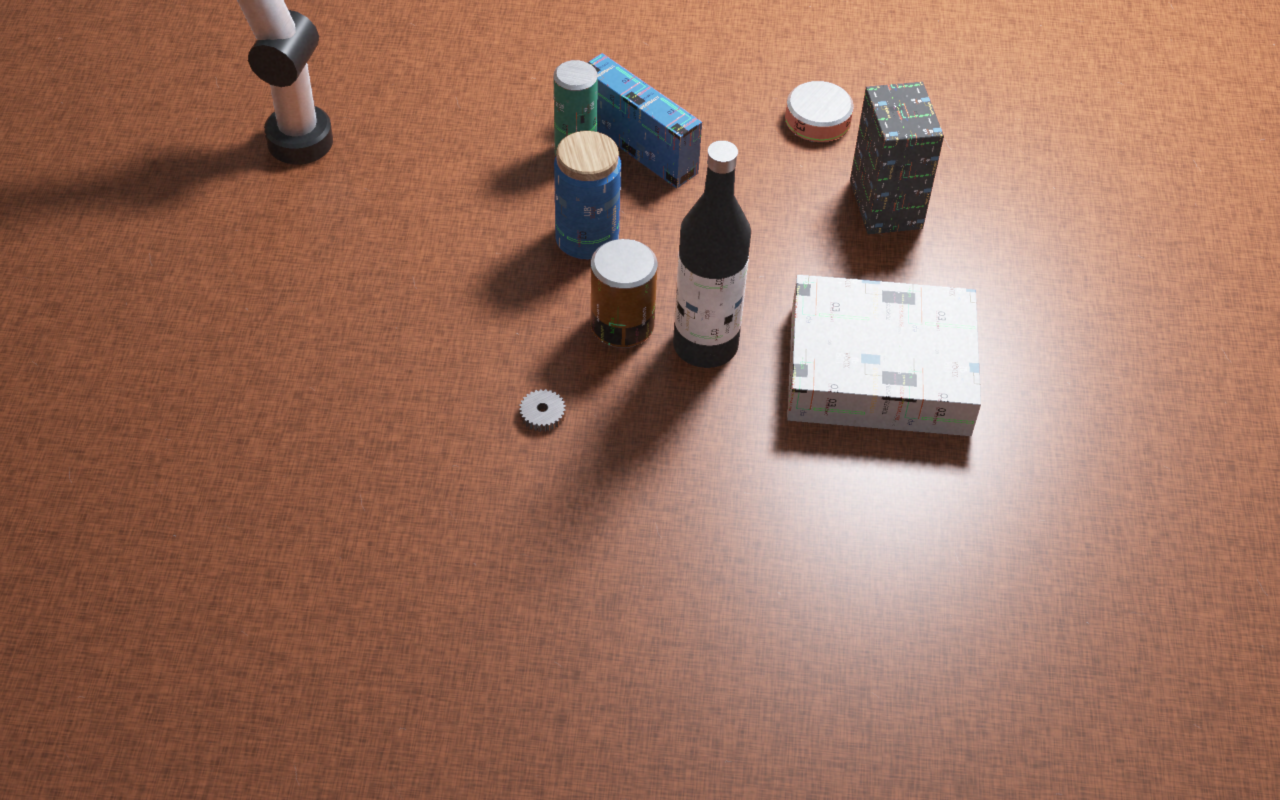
Between the jar at (586, 193) and the box at (646, 123), the distance is 19 centimetres.
Between the surface at (477, 3) and the bottle at (712, 267), the one more in the foreground is the bottle at (712, 267).
distance from the surface at (1012, 413) to the bottle at (712, 267) is roughly 39 centimetres
The box at (646, 123) lies at roughly 208 centimetres from the camera.
The depth of the jar at (586, 193) is 194 centimetres.
From the camera's viewpoint, the farther of the surface at (894, 391) and the surface at (545, 85) is the surface at (545, 85).
